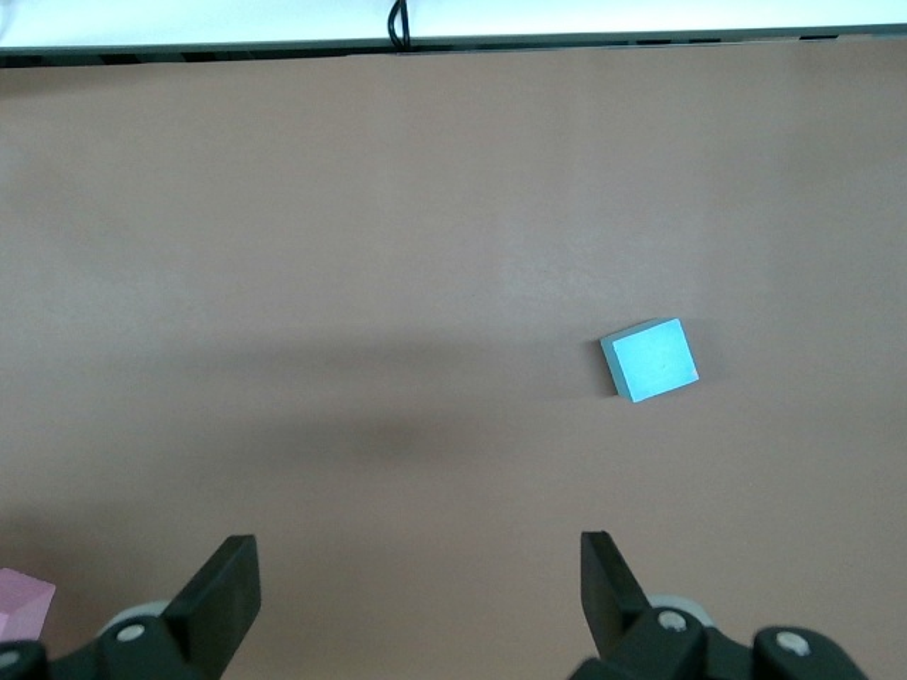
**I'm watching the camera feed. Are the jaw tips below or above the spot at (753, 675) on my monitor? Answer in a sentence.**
In the picture, the jaw tips are above the spot at (753, 675).

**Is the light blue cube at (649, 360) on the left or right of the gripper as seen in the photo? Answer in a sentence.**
Relative to the gripper, the light blue cube at (649, 360) is on the right.

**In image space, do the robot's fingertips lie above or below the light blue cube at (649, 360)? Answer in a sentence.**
In the image, the robot's fingertips are below the light blue cube at (649, 360).

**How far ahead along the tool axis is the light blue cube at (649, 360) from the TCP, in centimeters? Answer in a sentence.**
Only counting the approach direction, the light blue cube at (649, 360) is forward of the fingertip plane by 32.2 cm.

